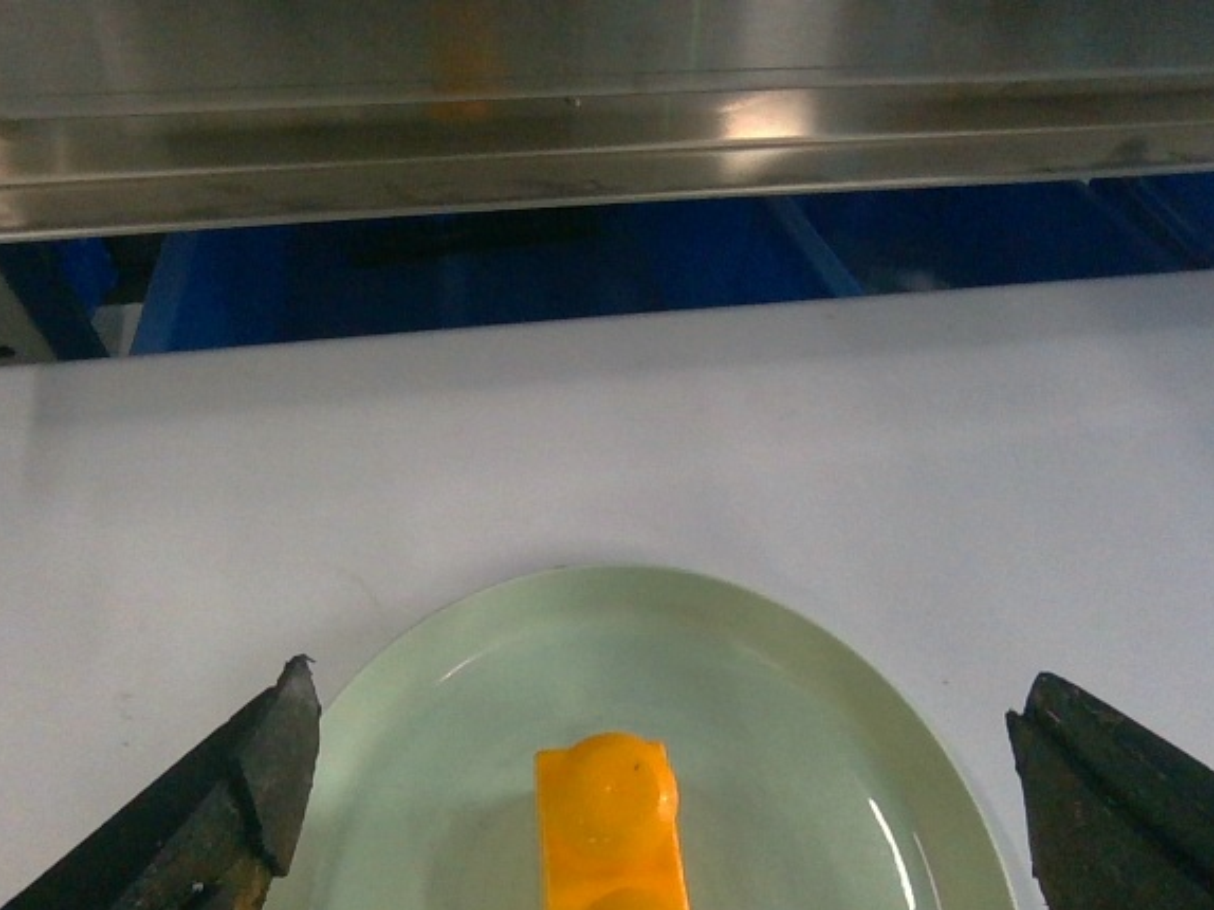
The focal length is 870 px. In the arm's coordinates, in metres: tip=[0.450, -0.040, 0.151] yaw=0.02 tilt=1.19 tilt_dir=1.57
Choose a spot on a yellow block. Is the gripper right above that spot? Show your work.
Yellow block: pixel (620, 877)
Where the gripper would land: (627, 901)
Error right in the picture ≈ -0.001 m
Error up in the picture ≈ 0.004 m
Picture right, in the arm's axes = (cos(yaw), sin(yaw)) = (cos(0.02), sin(0.02)) = (1.000, 0.020)
Picture up, in the arm's axes = (-sin(yaw), cos(yaw)) = (-0.020, 1.000)
Move = error right × picture right + error up × picture up = -0.001 × (1.000, 0.020) + 0.004 × (-0.020, 1.000) = (-0.001, 0.004) m
Target = tip + move = (0.450, -0.040) + (-0.001, 0.004) = (0.449, -0.036) m
Length of the move = √((-0.001)² + 0.004²) = 0.004 m
Lined up (within 0.02 m)? 0.004 < 0.02, so yes
